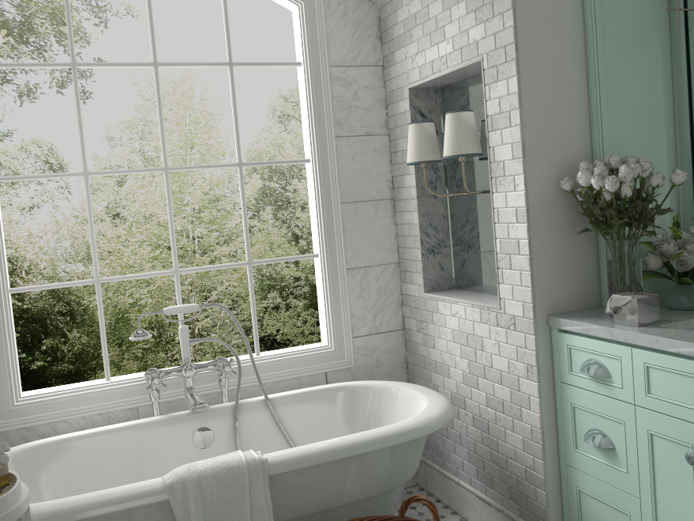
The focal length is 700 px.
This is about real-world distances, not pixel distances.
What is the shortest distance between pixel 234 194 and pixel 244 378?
5369 mm

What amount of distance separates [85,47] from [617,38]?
6756mm

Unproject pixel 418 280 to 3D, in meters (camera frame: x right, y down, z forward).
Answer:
(0.39, 0.11, 3.82)

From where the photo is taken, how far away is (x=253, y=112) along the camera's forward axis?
8820mm

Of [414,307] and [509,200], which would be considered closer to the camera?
[509,200]

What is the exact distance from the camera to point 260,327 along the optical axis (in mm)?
8994

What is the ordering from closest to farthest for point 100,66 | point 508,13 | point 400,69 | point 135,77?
1. point 508,13
2. point 100,66
3. point 400,69
4. point 135,77

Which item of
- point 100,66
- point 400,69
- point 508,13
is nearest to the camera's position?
point 508,13

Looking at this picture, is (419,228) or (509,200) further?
(419,228)

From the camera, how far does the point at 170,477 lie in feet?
8.18

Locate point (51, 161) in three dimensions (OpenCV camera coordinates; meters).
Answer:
(-3.37, -1.13, 7.96)

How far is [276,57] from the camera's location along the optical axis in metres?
8.91

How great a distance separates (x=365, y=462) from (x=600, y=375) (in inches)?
38.6

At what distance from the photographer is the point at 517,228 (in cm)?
294

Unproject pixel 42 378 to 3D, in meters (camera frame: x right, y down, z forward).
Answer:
(-3.48, 1.34, 8.03)

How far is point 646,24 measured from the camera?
118 inches

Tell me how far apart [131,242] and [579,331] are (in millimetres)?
6594

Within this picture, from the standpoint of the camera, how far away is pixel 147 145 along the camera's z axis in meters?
8.35

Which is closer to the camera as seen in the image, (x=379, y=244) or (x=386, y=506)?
(x=386, y=506)

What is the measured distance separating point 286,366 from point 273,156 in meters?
5.55

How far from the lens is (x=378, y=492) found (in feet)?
9.52

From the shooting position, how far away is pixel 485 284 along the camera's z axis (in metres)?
3.54

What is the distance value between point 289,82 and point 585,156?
21.4 feet
